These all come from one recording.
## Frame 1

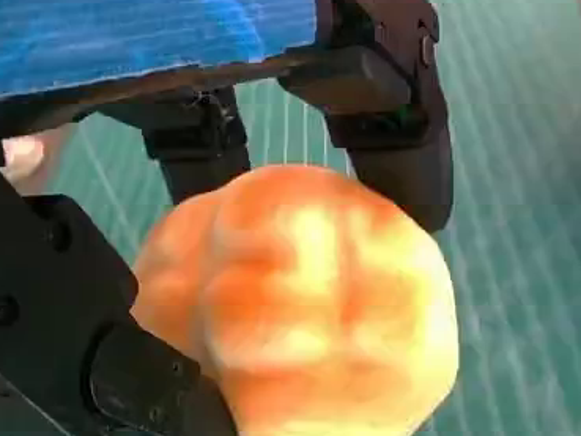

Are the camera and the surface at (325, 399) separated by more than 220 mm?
No
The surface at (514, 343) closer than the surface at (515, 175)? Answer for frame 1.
Yes
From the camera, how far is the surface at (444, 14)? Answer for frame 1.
Approx. 370 mm
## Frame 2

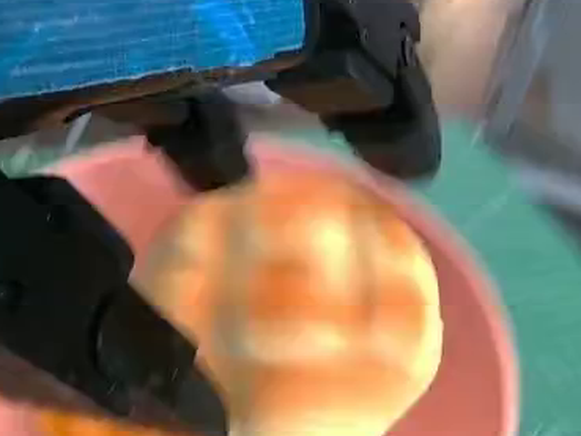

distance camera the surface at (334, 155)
Approx. 448 mm
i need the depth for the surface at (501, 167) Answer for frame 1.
Approx. 273 mm
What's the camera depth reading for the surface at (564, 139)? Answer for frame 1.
Approx. 277 mm
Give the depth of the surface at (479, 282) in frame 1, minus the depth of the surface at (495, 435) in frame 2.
31 mm
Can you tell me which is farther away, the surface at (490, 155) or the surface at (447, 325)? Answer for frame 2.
The surface at (490, 155)
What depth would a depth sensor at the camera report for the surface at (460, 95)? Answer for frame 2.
Approx. 1925 mm
